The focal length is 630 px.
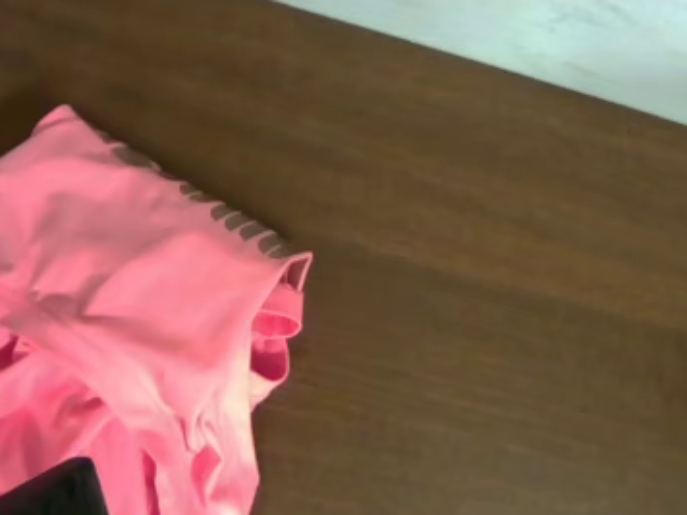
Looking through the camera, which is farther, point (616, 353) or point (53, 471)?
point (616, 353)

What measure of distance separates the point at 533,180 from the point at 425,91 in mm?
93

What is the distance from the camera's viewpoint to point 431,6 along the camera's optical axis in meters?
0.38

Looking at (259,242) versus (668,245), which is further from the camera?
(668,245)

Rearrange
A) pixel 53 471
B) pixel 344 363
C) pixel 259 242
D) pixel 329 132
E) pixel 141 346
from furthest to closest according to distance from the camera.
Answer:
pixel 329 132, pixel 344 363, pixel 259 242, pixel 141 346, pixel 53 471

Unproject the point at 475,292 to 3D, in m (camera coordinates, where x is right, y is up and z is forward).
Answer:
(0.084, -0.022, 0.391)

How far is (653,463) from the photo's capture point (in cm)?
37.8

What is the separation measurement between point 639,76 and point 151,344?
0.34m

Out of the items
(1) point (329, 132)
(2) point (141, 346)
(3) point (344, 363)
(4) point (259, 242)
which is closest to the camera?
(2) point (141, 346)

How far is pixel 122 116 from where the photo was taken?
15.47 inches

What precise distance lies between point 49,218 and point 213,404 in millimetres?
124

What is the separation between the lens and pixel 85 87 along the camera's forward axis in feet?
1.29

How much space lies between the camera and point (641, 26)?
34.6 cm

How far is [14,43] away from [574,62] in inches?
13.61

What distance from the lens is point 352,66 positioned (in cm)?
41.4

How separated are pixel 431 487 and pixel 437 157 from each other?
0.21 metres

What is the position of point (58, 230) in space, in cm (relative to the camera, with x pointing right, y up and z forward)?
(-14.0, 1.3, 32.8)

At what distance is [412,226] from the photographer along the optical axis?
0.40 meters

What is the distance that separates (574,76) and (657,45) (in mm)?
63

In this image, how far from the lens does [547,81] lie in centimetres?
42.5

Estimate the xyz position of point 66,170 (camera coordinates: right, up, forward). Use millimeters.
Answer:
(-142, 45, 341)

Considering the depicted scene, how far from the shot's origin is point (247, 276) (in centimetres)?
32.4
